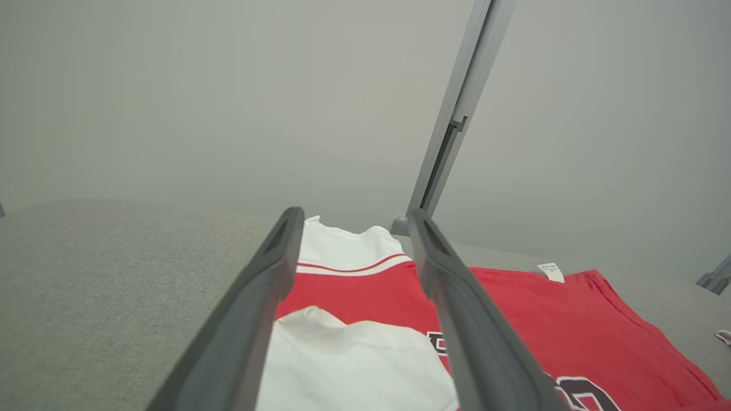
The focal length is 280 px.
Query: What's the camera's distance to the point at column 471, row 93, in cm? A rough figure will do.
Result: Approximately 58 centimetres.
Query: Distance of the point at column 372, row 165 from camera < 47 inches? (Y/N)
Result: Y
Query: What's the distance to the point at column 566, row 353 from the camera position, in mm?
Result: 248 millimetres from the camera.
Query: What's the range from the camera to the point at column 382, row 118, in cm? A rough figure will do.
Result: Around 59 centimetres.
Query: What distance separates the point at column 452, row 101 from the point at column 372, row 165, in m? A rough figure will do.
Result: It comes to 0.22 metres.
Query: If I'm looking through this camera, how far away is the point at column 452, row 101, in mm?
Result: 583 millimetres from the camera.
